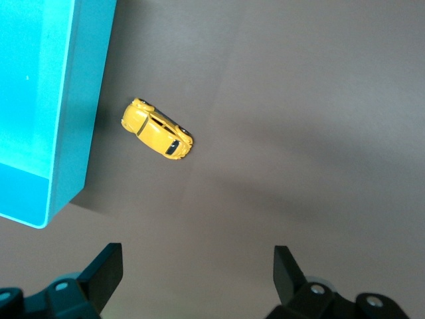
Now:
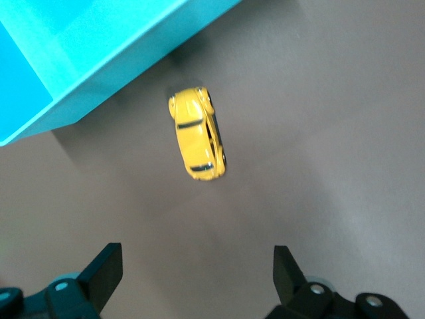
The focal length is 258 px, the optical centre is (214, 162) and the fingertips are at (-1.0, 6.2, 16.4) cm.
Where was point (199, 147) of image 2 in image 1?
[157, 135]
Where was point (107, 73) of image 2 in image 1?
[67, 135]
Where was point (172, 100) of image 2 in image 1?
[123, 121]
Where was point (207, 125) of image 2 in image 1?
[154, 119]
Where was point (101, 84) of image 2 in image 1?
[72, 146]
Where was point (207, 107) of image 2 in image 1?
[146, 108]
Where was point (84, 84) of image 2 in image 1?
[58, 155]
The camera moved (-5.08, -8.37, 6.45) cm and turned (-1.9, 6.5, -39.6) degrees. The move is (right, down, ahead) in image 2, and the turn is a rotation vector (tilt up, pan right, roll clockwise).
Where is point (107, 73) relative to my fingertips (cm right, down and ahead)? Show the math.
Same point in image 1: (67, 135)
Lens distortion: small
With the camera's turn undone = (67, 135) rotated by (1.9, -6.5, 39.6) degrees = (86, 20)
Shift in y = 20 - 73 = -53 px
Pixels from centre = 20 - 162 = -142 px
Depth = (focal length * move down - pixels from centre * move ahead) / shift = (258 * (-8.37) - (-142) * 6.45) / (-53) = (-2159.46 - (-915.9)) / (-53) = -1243.56 / (-53) = 23.5 cm
Right of the camera = (x - centre x) * depth / focal length = (107 - 214) * 23.5 / 258 = -9.7 cm
Down from the camera = (y - centre y) * depth / focal length = (73 - 162) * 23.5 / 258 = -8.1 cm
From the fingertips = (right, down, depth) - fingertips = (-9.7, -8.1, 23.5) - (-1.0, 6.2, 16.4) = (-8.7, -14.3, 7.1) cm
If I closed now, would that point be between the fingertips? no
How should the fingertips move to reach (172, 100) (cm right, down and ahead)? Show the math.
Same point in image 1: (123, 121)
Lens distortion: small
With the camera's turn undone = (123, 121) rotated by (1.9, -6.5, 39.6) degrees = (143, 50)
Shift in y = 50 - 100 = -50 px
Pixels from centre = 50 - 162 = -112 px
Depth = (focal length * move down - pixels from centre * move ahead) / shift = (258 * (-8.37) - (-112) * 6.45) / (-50) = (-2159.46 - (-722.4)) / (-50) = -1437.06 / (-50) = 28.7 cm
Right of the camera = (x - centre x) * depth / focal length = (172 - 214) * 28.7 / 258 = -4.7 cm
Down from the camera = (y - centre y) * depth / focal length = (100 - 162) * 28.7 / 258 = -6.9 cm
From the fingertips = (right, down, depth) - fingertips = (-4.7, -6.9, 28.7) - (-1.0, 6.2, 16.4) = (-3.7, -13.1, 12.3) cm
If I closed now, would that point be between the fingertips? no
